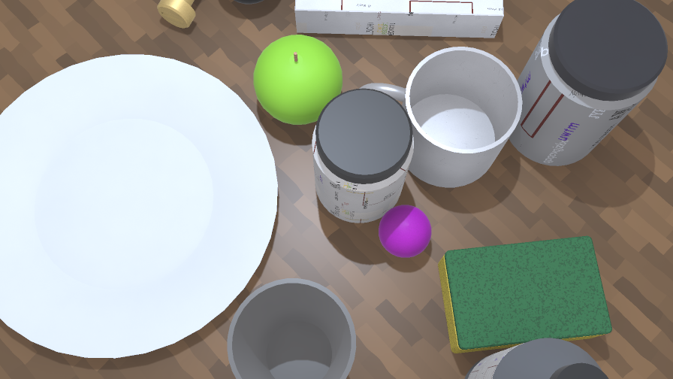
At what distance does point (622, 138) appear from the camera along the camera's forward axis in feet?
1.851

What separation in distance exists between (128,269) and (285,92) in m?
0.179

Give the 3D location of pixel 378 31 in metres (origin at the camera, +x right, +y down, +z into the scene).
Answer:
(0.036, -0.134, 0.586)

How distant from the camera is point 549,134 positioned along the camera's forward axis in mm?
503

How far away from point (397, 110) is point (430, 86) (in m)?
0.108

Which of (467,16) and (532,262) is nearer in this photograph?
(532,262)

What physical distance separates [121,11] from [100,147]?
0.127 metres

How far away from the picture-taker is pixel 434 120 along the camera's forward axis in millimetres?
564

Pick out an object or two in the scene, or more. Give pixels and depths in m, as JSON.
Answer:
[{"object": "ball", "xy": [405, 231], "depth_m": 0.499}, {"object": "cup", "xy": [291, 333], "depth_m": 0.511}, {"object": "plate", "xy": [129, 205], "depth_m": 0.540}, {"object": "jar", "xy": [361, 154], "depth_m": 0.444}]

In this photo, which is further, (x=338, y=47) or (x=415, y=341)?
(x=338, y=47)

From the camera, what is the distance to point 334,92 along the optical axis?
0.528m

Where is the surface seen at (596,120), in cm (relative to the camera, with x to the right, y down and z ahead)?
(17.5, -4.6, 46.4)

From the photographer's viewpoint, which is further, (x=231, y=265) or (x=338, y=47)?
(x=338, y=47)

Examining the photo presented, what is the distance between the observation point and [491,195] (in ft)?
1.800

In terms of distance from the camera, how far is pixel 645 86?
0.434 m

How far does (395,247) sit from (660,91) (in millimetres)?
270

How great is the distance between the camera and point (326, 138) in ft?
1.468

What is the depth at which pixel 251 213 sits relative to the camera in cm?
52.9
